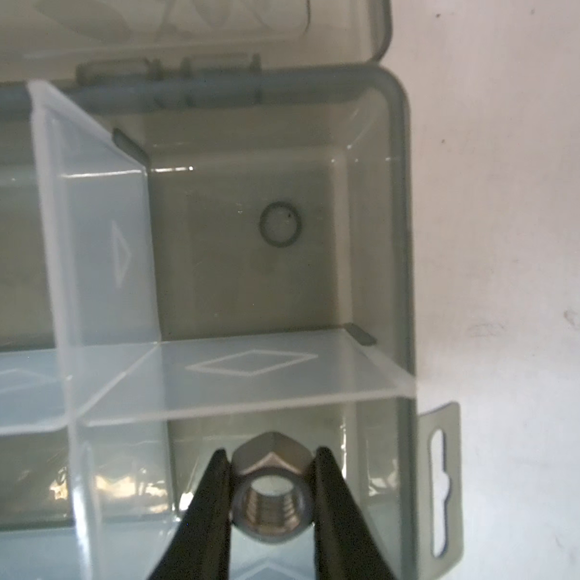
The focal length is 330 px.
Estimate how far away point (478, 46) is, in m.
0.12
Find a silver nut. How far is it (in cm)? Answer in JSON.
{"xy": [272, 496], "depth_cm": 9.0}
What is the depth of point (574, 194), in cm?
12.4
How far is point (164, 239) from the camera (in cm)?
11.7
